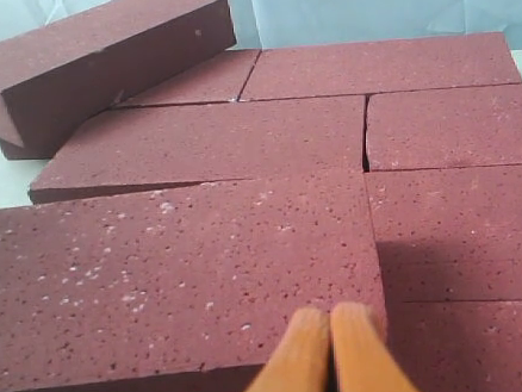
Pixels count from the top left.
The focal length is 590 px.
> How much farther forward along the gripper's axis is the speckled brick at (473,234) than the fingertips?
It's 19.9 centimetres.
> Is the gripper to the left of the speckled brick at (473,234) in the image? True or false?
True.
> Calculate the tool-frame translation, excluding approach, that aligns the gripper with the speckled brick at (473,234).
It's 8.1 centimetres right and 6.4 centimetres down.
